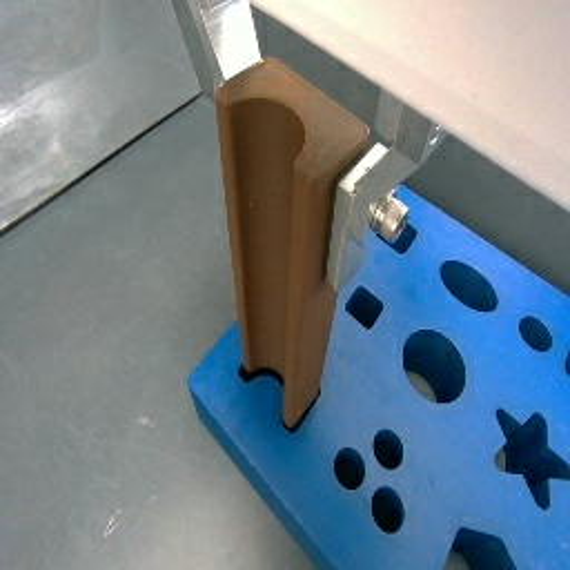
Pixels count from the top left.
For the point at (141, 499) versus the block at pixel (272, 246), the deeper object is the point at (141, 499).
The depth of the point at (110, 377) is 29 cm.
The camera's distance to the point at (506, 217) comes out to 30 cm.
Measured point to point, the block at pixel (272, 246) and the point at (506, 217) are 24 cm apart.
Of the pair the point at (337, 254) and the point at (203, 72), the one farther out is the point at (203, 72).
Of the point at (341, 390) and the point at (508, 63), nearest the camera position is the point at (508, 63).
